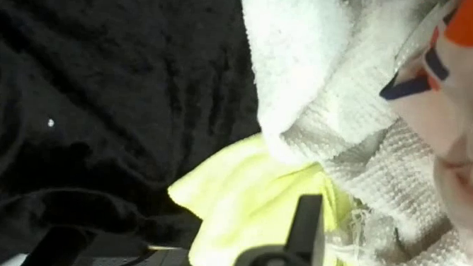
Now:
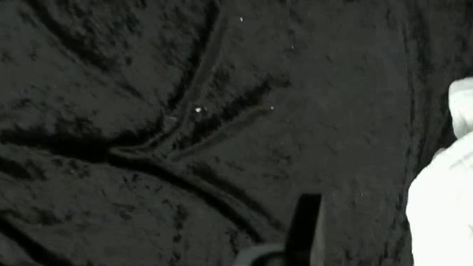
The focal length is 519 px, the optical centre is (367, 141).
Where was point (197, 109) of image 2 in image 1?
out of view
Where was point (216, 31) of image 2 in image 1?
out of view
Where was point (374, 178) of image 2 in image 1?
out of view
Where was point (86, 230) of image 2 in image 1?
out of view
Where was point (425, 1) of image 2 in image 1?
out of view
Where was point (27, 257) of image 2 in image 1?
out of view
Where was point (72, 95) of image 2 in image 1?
out of view
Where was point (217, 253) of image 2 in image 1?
out of view
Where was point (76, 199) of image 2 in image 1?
out of view
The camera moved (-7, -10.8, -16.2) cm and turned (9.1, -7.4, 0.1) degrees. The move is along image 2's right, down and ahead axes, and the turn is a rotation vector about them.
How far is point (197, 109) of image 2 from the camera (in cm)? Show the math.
In image 1: out of view, so can't triangulate
Depth ≈ 50.2 cm
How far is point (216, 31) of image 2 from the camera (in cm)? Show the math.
In image 1: out of view, so can't triangulate
Depth ≈ 47.1 cm
